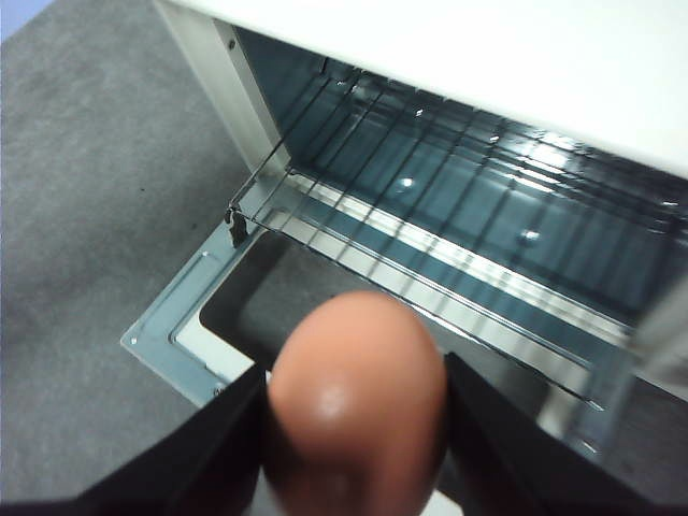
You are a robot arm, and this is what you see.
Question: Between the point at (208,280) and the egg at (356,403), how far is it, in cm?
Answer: 34

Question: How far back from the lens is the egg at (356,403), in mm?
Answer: 90

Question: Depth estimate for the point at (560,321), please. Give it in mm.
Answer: 311

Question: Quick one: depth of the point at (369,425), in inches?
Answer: 4

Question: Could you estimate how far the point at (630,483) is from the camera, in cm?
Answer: 29

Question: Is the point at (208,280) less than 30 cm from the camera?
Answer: no

